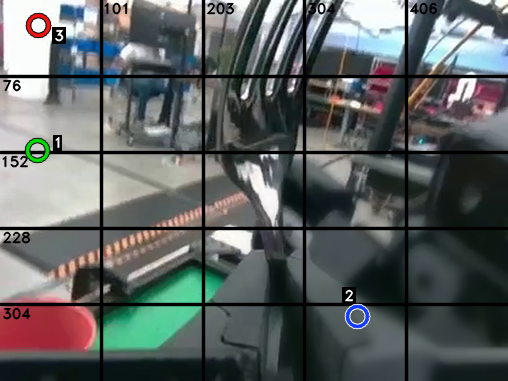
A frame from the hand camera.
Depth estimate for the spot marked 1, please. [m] Roughly 3.45 metres
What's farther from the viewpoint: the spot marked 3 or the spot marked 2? The spot marked 3
